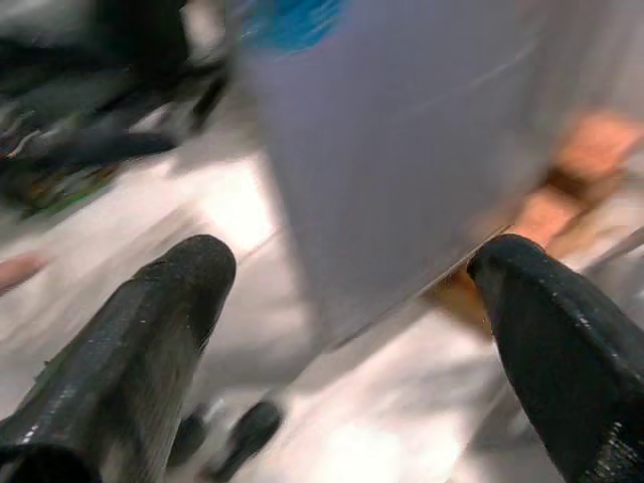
The range from the camera to point [546, 183] is 86cm.
The camera sees point [628, 167] at a depth of 87cm.
The depth of point [25, 320] is 98cm.
The z-distance from the camera to point [466, 335] is 82cm.
Subtracting the depth of point [636, 353] from that of point [277, 182] gives 27cm.
In this image, the depth of point [208, 301] is roughly 9cm.
